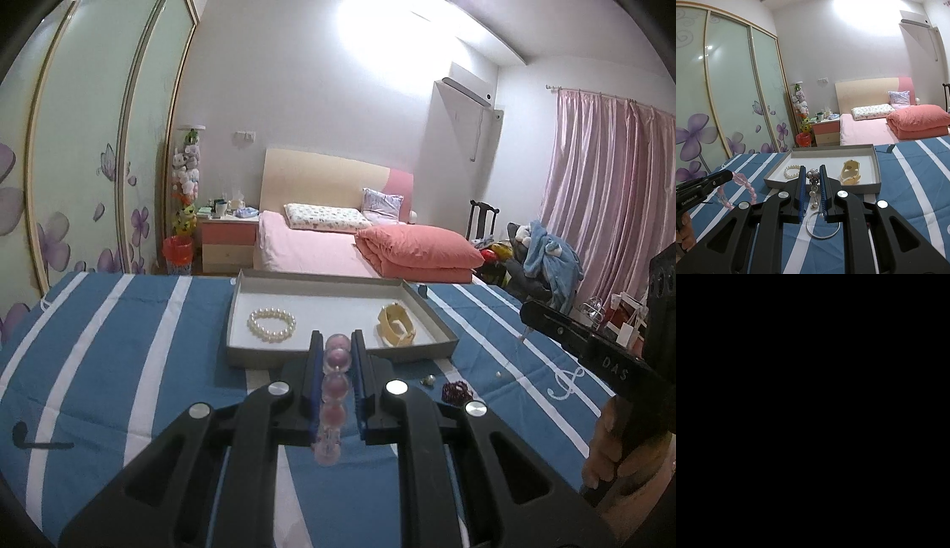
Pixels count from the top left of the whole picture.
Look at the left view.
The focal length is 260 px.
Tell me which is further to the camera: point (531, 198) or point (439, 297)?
point (531, 198)

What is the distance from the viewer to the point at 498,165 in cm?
255.0

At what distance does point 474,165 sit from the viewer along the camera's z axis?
8.937ft

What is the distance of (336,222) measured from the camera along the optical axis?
1.952 m

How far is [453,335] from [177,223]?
215.2 cm

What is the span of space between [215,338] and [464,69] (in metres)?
3.323

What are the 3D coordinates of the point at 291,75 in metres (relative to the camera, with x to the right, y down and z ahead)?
(-0.409, -1.740, 1.759)

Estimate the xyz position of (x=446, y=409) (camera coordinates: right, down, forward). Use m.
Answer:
(0.034, 0.043, 0.068)

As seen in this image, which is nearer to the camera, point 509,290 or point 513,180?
point 509,290

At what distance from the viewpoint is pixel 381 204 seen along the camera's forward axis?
2346mm

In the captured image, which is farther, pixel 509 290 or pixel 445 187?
pixel 445 187

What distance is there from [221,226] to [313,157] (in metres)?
0.985

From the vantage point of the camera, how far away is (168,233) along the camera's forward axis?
192.8cm

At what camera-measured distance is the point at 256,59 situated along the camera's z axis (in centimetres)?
158.6

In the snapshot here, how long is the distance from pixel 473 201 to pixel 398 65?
165.9 centimetres

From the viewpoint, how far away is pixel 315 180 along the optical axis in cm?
218.8

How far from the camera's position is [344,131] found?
2.132 m
